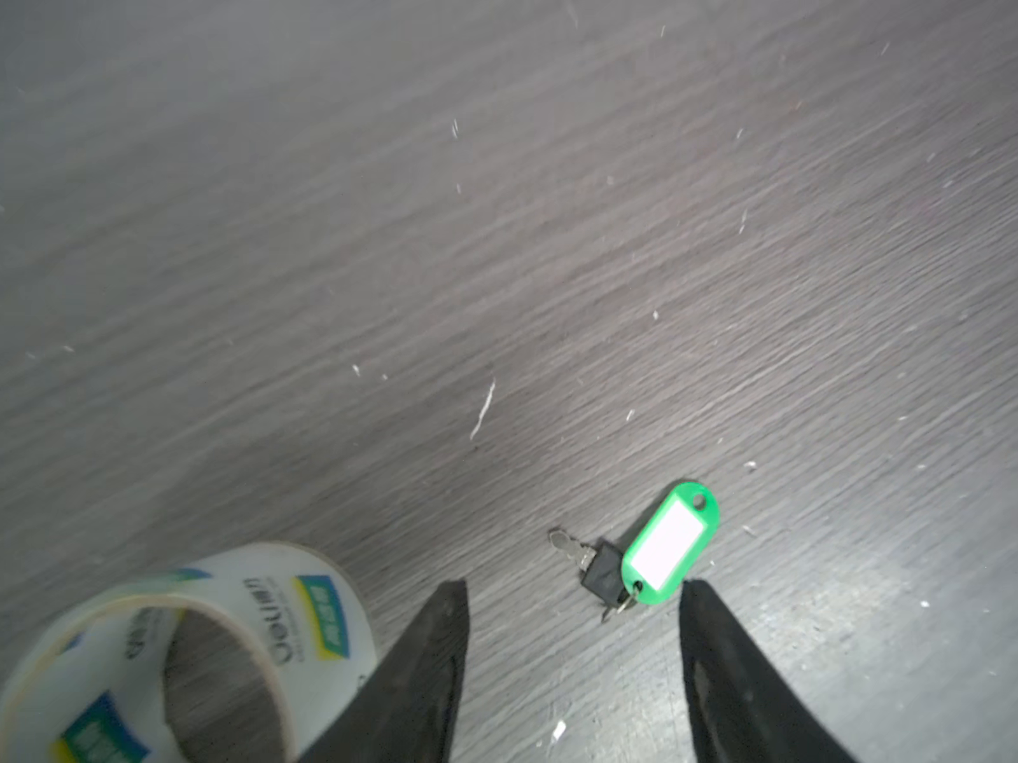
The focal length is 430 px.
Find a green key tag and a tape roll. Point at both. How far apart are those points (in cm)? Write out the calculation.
Green key tag: pixel (658, 560), depth ≈ 16.7 cm
Tape roll: pixel (81, 701), depth ≈ 13.2 cm
Offset across the image ≈ 18.8 cm
Depth offset = 16.7 - 13.2 = 3.5 cm
Distance = sqrt(offset across the image^2 + depth offset^2) = sqrt(18.8^2 + 3.5^2) = 19.1 cm
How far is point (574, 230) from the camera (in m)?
0.192
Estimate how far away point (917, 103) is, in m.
0.207
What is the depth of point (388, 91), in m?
0.202
